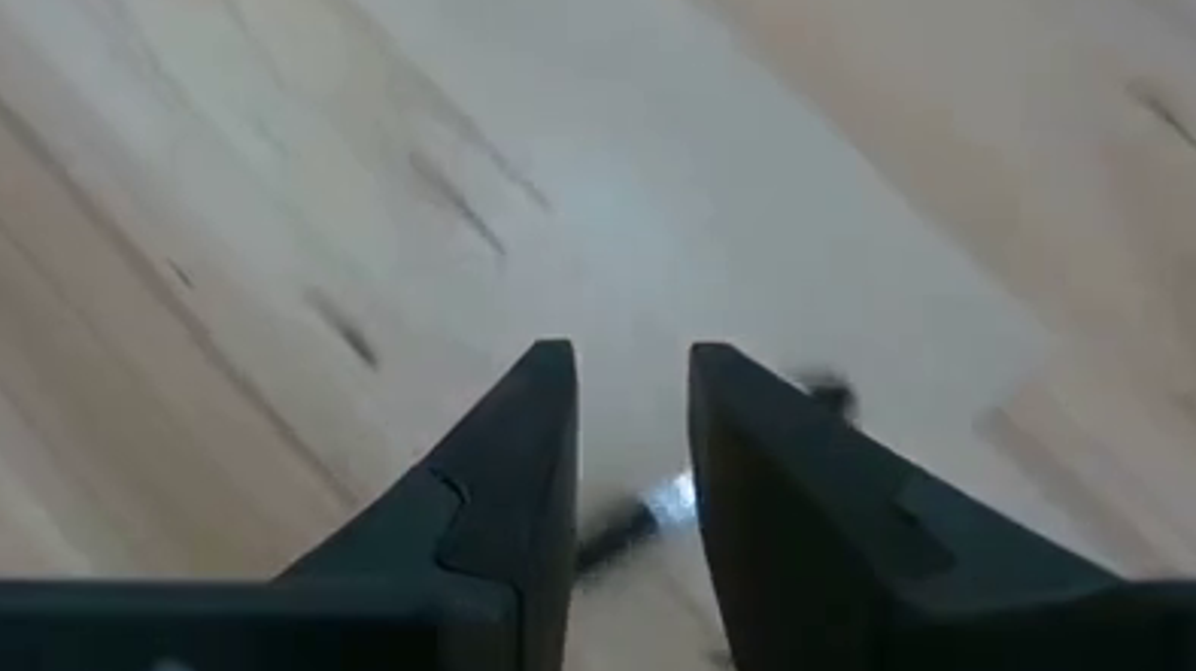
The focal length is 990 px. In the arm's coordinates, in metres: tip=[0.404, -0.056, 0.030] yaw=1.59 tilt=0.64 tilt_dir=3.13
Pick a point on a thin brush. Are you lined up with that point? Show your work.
Thin brush: pixel (617, 538)
Going straight down, the gripper lands at: (599, 411)
Gap right in the image ≈ 0.003 m
Gap up in the image ≈ -0.019 m
Image right, in the arm's axes = (cos(yaw), sin(yaw)) = (cos(1.59), sin(1.59)) = (-0.019, 1.000)
Image up, in the arm's axes = (-sin(yaw), cos(yaw)) = (-1.000, -0.019)
Move = gap right × image right + gap up × image up = 0.003 × (-0.019, 1.000) + (-0.019) × (-1.000, -0.019) = (0.019, 0.003) m
New position = tip + move = (0.404, -0.056) + (0.019, 0.003) = (0.423, -0.053) m
Length of the move = √(0.019² + 0.003²) = 0.019 m
Lined up (within 0.02 m)? 0.019 < 0.02, so yes
